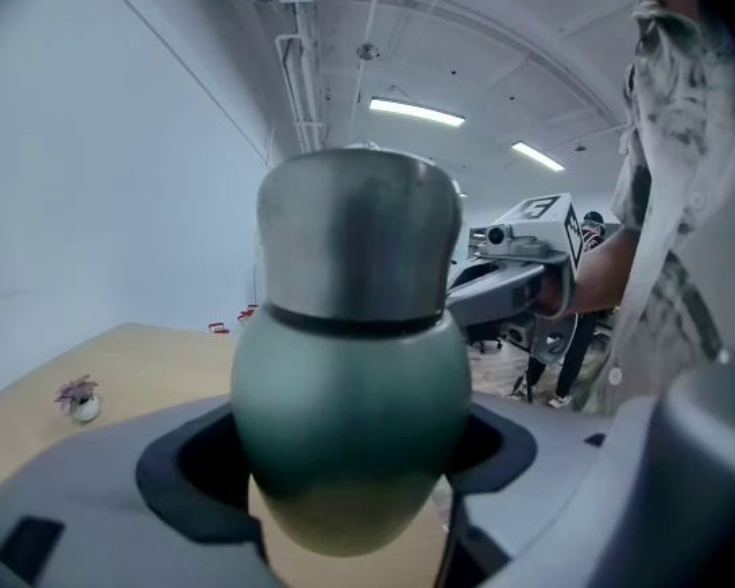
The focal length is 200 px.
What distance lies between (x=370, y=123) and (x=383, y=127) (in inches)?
13.78

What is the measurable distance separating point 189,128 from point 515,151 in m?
6.07

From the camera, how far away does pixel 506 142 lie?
3.54m

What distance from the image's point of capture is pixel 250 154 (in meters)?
1.79

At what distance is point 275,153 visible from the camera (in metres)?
2.68

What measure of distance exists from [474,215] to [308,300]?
8.09 metres

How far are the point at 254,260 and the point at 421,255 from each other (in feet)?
8.69

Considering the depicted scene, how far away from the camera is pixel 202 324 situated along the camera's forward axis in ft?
3.95

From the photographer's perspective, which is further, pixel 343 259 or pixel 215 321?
pixel 215 321

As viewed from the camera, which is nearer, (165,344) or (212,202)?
(165,344)

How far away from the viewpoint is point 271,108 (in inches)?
83.30

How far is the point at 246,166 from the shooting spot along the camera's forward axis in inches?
68.19

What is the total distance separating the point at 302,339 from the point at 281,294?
0.82 inches

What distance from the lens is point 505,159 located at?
4278 millimetres

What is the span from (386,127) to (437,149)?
1.59 metres

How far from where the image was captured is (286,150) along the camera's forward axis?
128.04 inches

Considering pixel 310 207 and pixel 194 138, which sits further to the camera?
pixel 194 138

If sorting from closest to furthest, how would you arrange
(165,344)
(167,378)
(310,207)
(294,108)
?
(310,207) < (167,378) < (165,344) < (294,108)

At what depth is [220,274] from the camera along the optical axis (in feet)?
4.79

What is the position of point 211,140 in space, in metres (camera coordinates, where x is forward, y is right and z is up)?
(1.043, -1.152, 1.168)

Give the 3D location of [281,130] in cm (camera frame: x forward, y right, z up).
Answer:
(272.6, -142.3, 284.5)

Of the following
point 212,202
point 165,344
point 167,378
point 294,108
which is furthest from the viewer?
point 294,108

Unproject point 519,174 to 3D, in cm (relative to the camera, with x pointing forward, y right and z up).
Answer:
(474.1, 449.7, 338.2)
